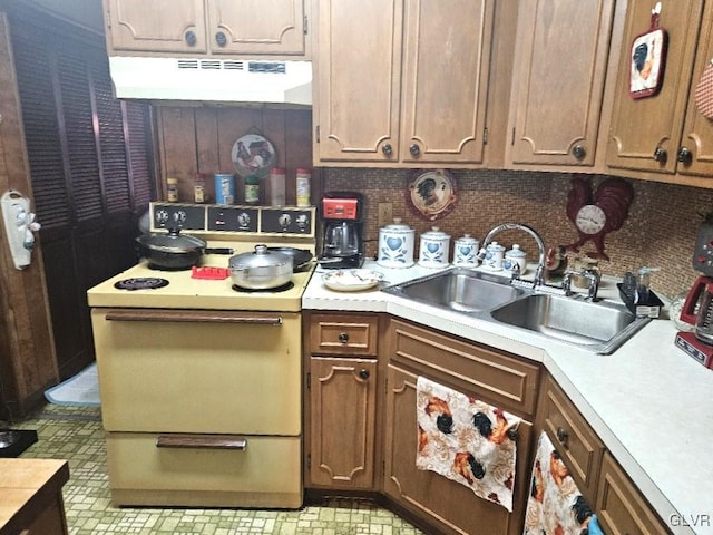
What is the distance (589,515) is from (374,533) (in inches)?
40.9

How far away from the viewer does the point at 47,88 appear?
104 inches

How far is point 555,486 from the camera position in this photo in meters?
1.19

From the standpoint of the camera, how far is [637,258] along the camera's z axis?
1941 millimetres

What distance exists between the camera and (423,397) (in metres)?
1.63

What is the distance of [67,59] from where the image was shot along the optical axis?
9.20 ft

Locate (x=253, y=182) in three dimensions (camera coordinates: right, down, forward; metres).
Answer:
(-0.48, -0.40, 2.26)

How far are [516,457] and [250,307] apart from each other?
98cm

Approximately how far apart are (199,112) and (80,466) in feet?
5.54

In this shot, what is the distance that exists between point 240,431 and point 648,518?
1.39 m

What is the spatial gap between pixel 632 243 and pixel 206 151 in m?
1.91

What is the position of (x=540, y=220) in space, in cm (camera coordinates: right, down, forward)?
(83, -21, 219)

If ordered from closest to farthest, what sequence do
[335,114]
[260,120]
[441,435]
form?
1. [441,435]
2. [335,114]
3. [260,120]

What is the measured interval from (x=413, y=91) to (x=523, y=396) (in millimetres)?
1163

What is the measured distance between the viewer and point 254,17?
1854 millimetres

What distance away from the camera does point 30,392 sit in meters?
2.56

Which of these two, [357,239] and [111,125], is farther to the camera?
[111,125]

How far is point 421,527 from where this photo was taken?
1.86 m

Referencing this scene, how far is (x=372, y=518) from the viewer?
1920 mm

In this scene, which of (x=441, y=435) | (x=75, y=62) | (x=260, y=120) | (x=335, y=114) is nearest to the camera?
(x=441, y=435)

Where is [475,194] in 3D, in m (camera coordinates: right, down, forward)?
(0.54, -0.33, 2.21)

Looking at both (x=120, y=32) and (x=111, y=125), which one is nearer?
(x=120, y=32)
